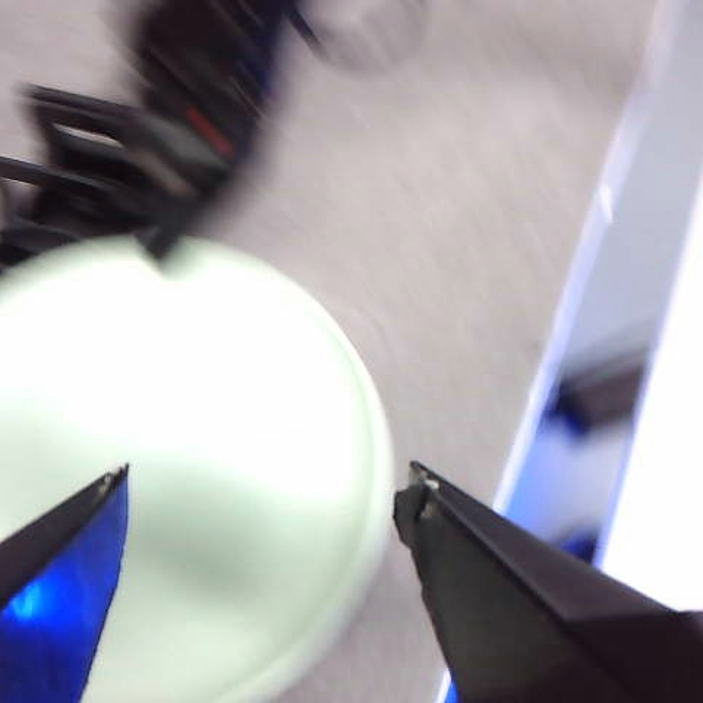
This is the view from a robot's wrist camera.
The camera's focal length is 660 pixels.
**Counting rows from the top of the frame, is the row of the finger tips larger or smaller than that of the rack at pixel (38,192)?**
Larger.

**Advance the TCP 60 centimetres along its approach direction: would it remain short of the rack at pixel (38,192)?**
No.

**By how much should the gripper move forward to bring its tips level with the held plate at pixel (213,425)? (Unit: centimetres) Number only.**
14.6

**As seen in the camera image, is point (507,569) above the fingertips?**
No.

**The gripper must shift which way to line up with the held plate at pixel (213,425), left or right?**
left

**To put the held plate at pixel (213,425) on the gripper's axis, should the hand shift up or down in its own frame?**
down

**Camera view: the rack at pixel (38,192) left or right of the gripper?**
left

